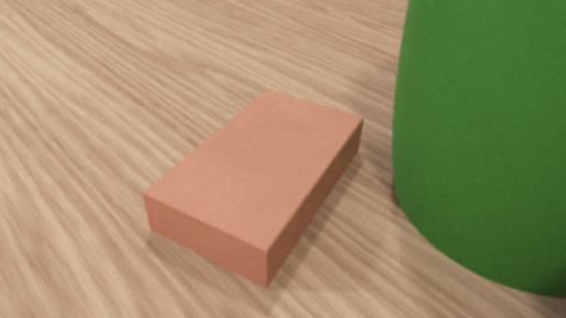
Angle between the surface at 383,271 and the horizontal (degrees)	0 deg
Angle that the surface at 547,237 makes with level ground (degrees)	84 deg
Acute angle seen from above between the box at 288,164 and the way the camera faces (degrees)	27 deg
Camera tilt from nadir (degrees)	51 deg
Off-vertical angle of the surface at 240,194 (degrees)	90 deg
